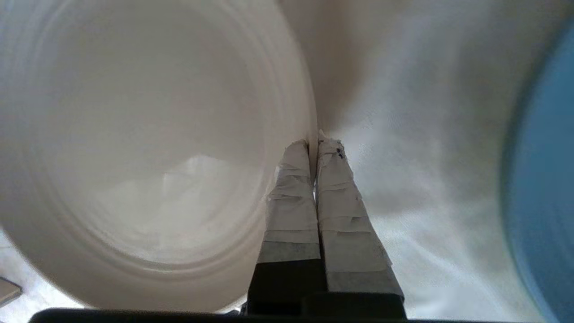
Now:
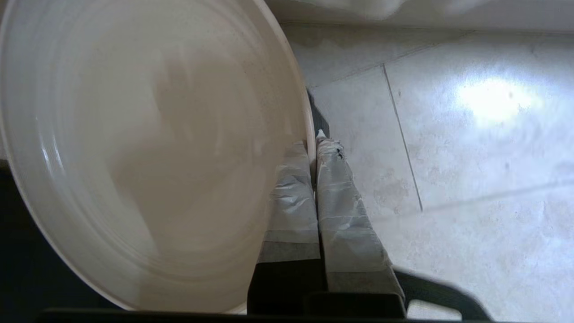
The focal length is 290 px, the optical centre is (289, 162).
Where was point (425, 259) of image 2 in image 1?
out of view
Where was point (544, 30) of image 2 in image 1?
out of view
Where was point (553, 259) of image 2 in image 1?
out of view
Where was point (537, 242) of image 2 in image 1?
out of view
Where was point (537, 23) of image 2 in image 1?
out of view
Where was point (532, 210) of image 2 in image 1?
out of view
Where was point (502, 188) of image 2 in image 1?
out of view
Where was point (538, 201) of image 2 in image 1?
out of view
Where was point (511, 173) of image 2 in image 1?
out of view
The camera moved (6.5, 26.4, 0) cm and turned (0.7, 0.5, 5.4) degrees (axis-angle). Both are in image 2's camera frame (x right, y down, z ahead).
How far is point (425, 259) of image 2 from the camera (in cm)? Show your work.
Match in image 1: out of view, so can't triangulate
Estimated depth ≈ 64.8 cm
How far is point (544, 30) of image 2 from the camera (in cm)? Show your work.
Match in image 1: out of view, so can't triangulate
Estimated depth ≈ 49.6 cm
